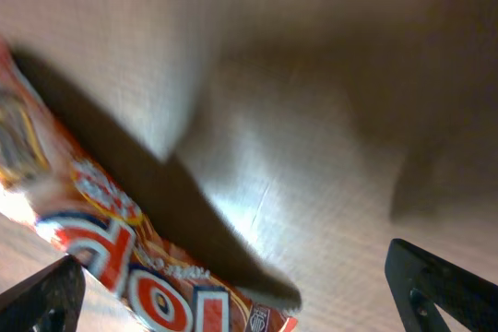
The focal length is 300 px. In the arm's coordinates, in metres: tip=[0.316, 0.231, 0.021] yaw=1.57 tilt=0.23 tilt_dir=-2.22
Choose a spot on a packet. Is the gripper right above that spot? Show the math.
Packet: at (7, 152)
Going straight down, the gripper lands at: (239, 227)
Offset right in the image ≈ -0.080 m
Offset up in the image ≈ 0.034 m
Image right, in the arm's axes = (cos(yaw), sin(yaw)) = (cos(1.57), sin(1.57)) = (0.001, 1.000)
Image up, in the arm's axes = (-sin(yaw), cos(yaw)) = (-1.000, 0.001)
Move = offset right × image right + offset up × image up = -0.080 × (0.001, 1.000) + 0.034 × (-1.000, 0.001) = (-0.034, -0.080) m
Goal = tip + move = (0.316, 0.231) + (-0.034, -0.080) = (0.282, 0.151) m
Distance to move = √((-0.034)² + (-0.080)²) = 0.087 m
Lined up (within 0.02 m)? 0.087 ≥ 0.02, so no
